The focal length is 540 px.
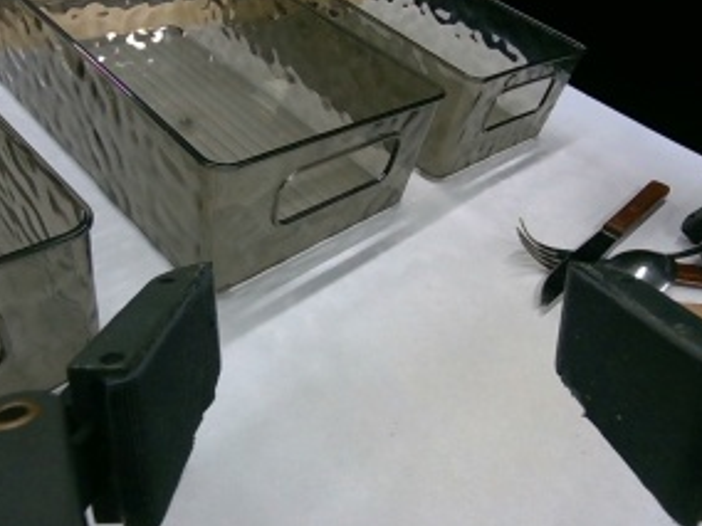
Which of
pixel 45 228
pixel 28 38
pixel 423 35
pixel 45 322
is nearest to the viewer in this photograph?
pixel 45 322

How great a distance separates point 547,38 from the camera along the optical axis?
422 mm

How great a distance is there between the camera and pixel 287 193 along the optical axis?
0.31 meters

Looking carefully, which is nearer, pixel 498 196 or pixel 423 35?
pixel 498 196

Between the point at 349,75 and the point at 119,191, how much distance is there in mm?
154

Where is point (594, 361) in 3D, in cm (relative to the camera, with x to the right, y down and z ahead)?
(4.1, 1.7, 9.1)

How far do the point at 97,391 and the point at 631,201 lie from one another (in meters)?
0.40

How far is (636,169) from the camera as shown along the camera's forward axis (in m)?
0.45

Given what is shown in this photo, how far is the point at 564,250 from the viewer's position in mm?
340

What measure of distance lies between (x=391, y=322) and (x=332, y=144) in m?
0.09

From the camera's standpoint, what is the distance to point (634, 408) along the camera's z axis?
0.08 metres

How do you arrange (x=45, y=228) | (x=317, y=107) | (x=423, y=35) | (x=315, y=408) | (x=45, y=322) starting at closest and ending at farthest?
(x=45, y=322), (x=45, y=228), (x=315, y=408), (x=317, y=107), (x=423, y=35)

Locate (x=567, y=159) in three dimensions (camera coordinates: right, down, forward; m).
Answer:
(0.175, -0.084, 0.433)

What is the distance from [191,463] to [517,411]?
0.474 feet

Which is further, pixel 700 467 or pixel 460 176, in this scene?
pixel 460 176

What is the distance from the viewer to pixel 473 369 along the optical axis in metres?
0.26

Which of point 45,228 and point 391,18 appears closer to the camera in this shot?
point 45,228

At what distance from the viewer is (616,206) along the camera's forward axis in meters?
0.40

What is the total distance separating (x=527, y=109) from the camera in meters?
0.40

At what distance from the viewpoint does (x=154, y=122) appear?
21.2 centimetres

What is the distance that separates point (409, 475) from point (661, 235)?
0.28m

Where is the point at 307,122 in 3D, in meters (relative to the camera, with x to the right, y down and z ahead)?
(-0.030, -0.099, 0.375)

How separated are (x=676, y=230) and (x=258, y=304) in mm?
317
